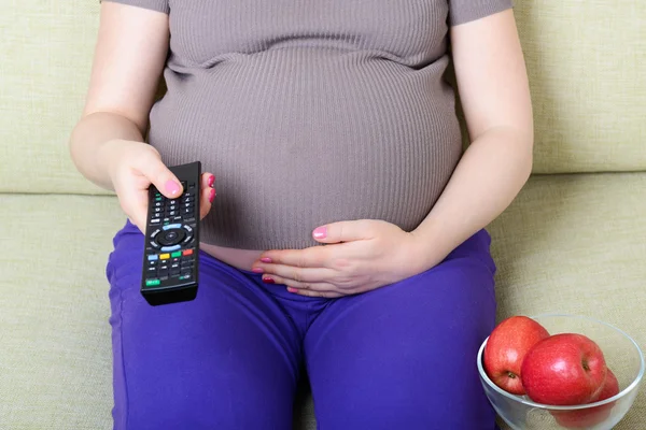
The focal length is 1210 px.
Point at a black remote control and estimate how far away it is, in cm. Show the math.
Location: (172, 241)
Endpoints: (164, 303), (183, 165)
Span in pixels = √((183 − 164)² + (303 − 165)²) = 139 px
Actual span ≈ 13.4 cm
Distance = focal length × actual span ÷ span in pixels = 1210 × 13.4 ÷ 139 = 116.6 cm
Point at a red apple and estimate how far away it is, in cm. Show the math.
Location: (564, 370)
Endpoints: (522, 377), (605, 363)
Span in pixels = √((605 − 522)² + (377 − 363)²) = 84 px
Actual span ≈ 7.9 cm
Distance = focal length × actual span ÷ span in pixels = 1210 × 7.9 ÷ 84 = 113.8 cm
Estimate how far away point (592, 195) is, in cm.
163.9
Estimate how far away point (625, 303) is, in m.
1.403
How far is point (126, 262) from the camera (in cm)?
133.0
